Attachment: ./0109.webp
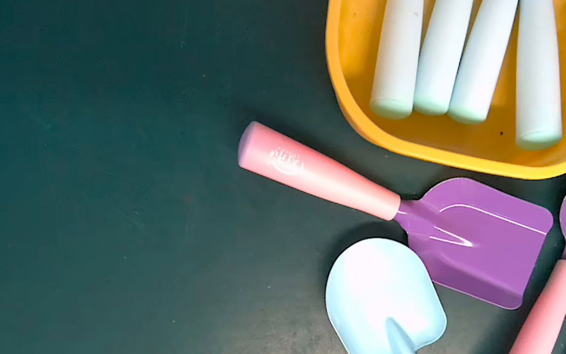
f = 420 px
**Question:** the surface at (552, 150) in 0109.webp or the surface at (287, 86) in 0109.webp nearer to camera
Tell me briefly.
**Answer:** The surface at (552, 150) in 0109.webp is in front.

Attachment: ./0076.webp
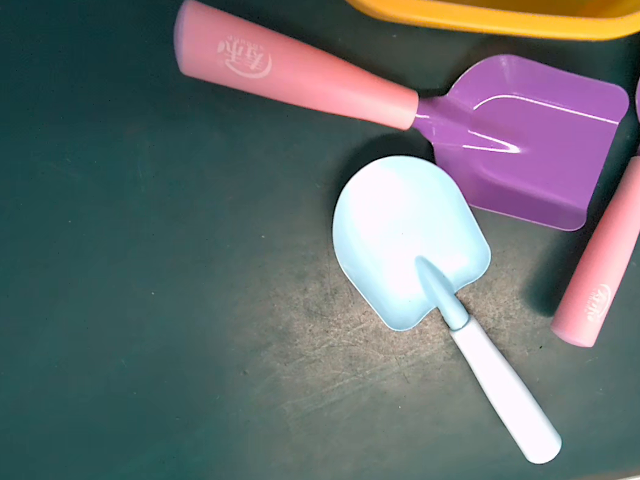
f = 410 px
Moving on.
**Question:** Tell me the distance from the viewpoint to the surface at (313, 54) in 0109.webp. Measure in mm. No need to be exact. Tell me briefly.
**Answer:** Roughly 278 mm from the viewpoint.

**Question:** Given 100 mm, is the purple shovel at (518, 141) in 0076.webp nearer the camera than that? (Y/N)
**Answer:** N

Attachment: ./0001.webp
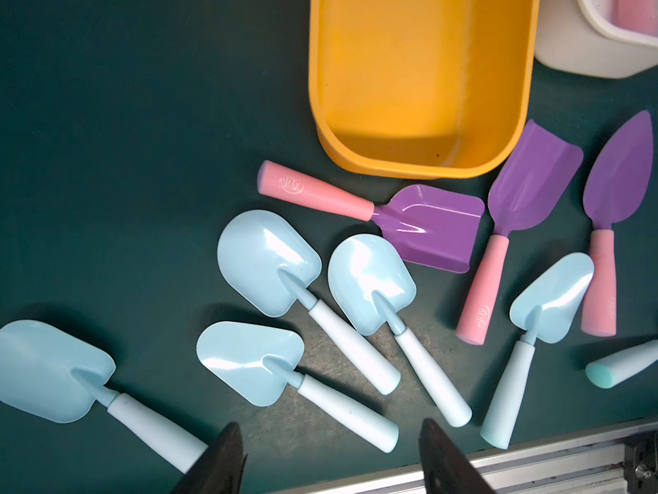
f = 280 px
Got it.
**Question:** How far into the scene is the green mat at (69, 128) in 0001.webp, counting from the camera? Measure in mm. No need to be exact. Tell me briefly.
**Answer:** About 230 mm from the camera.

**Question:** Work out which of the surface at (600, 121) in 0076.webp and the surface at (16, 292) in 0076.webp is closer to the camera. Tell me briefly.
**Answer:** The surface at (600, 121) in 0076.webp is in front.

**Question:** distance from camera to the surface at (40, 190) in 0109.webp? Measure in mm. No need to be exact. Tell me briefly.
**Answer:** 281 mm, roughly.

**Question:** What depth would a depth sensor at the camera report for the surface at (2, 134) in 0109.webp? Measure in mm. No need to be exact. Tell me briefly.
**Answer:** It's about 282 mm away.

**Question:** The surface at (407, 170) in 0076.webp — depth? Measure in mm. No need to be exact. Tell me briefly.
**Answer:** The camera is 204 mm from the surface at (407, 170) in 0076.webp.

